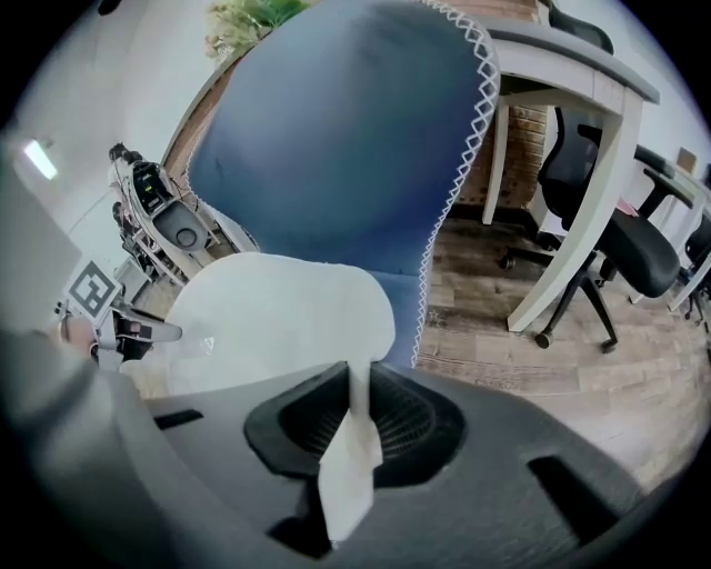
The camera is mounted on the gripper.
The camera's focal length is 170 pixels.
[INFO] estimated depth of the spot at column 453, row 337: 547mm
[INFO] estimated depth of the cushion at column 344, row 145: 131mm
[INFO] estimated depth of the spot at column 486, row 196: 814mm
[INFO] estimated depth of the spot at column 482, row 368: 448mm
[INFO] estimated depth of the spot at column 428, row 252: 200mm
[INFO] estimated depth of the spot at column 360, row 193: 165mm
